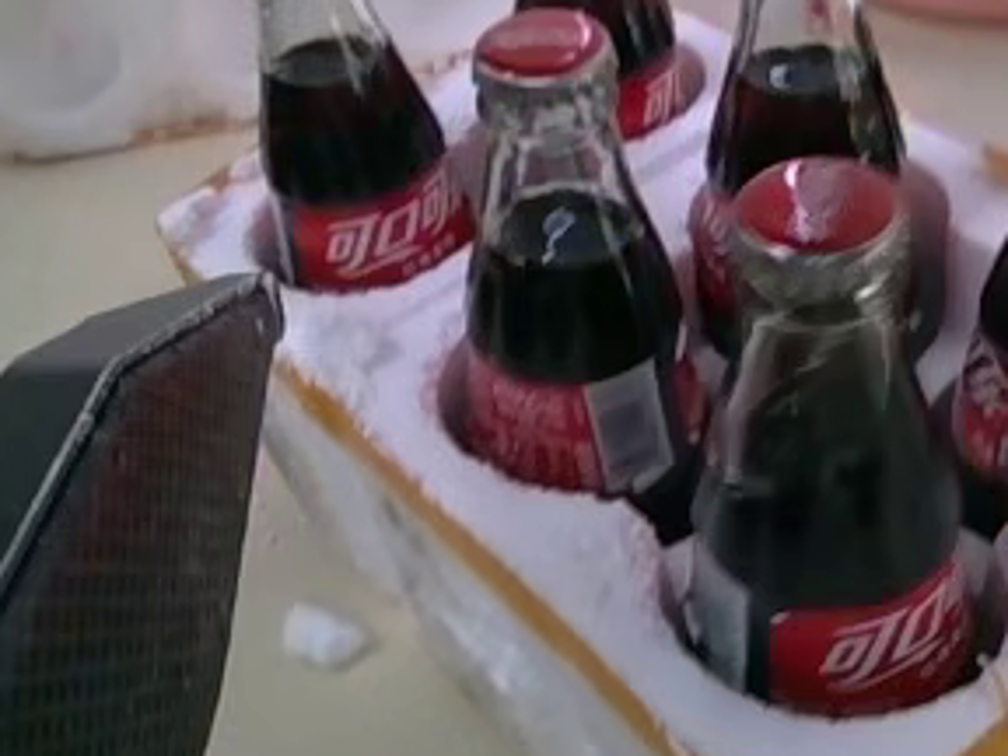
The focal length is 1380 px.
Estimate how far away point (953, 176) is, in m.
0.344
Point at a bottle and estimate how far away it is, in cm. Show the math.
Position in the image: (827, 575)
Endpoints: (753, 181), (848, 712)
Apparent span = √((848 - 753)² + (712 - 181)²) = 539 px
Real span ≈ 9.4 cm
Distance = focal length · real span / apparent span = 1380 · 9.4 / 539 = 24.1 cm
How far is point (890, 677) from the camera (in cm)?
23.6
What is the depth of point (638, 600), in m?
0.252
